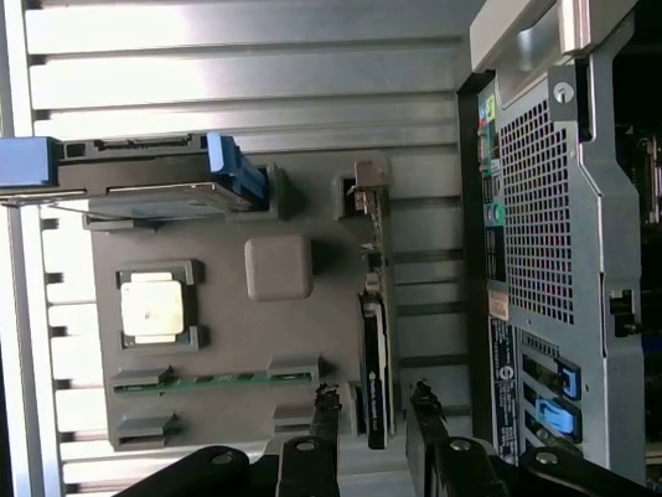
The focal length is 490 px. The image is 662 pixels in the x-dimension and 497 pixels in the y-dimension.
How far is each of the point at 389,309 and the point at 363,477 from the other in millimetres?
156

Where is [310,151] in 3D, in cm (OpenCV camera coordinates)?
(-1.5, -7.1, 36.2)

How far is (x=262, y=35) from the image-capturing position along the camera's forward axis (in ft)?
1.186

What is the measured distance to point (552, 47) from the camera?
217mm

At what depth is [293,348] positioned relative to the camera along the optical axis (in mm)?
359

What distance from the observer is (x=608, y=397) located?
0.194m

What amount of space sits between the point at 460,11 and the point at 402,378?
0.903 feet

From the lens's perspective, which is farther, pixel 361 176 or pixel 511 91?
pixel 511 91

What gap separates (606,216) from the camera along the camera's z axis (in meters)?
0.193

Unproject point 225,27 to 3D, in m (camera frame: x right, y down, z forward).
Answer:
(-0.077, -0.161, 0.362)

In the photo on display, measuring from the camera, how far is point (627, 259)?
0.193 m

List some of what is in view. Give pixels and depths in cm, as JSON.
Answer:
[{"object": "upright gpu", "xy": [377, 355], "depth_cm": 28.1}]

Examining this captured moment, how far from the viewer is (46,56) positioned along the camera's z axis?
367mm

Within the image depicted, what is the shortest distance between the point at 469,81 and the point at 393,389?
0.206 meters

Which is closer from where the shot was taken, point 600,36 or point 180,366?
point 600,36

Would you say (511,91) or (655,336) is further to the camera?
(655,336)

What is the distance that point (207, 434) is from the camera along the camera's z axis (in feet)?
1.181

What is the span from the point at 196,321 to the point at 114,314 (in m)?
0.060
